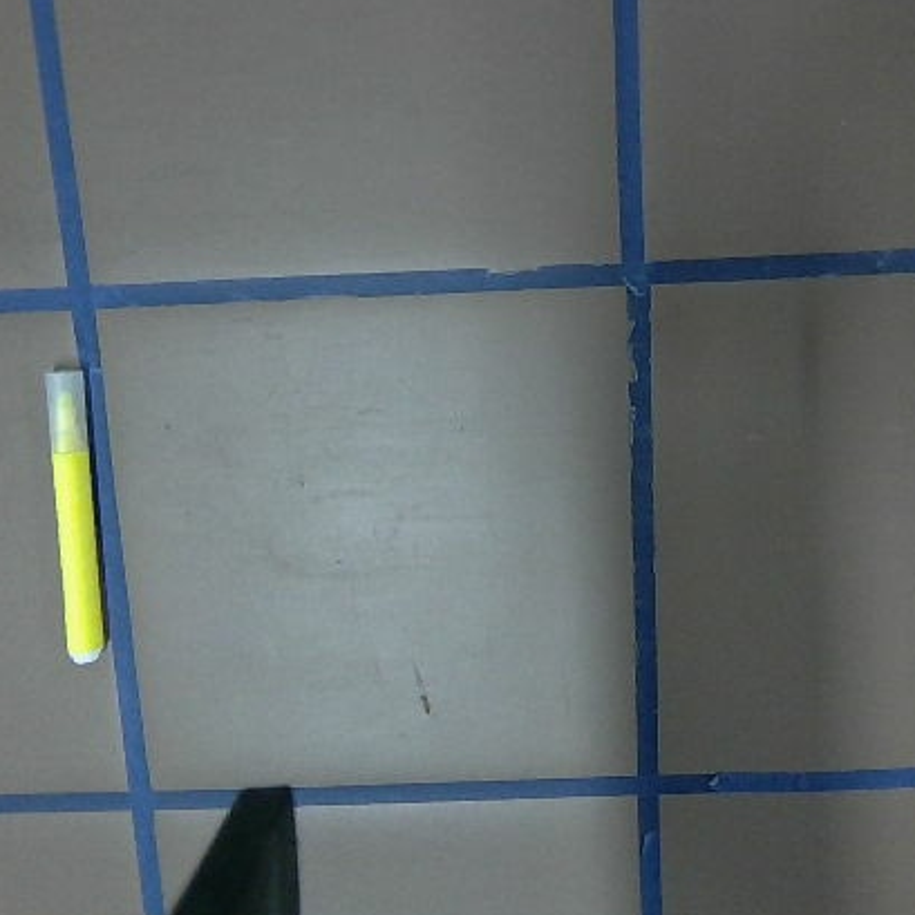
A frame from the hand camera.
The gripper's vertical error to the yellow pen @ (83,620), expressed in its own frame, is 6.2 cm down.
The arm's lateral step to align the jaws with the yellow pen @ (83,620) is 21.4 cm to the left.
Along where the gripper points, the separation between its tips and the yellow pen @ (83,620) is 30.1 cm.
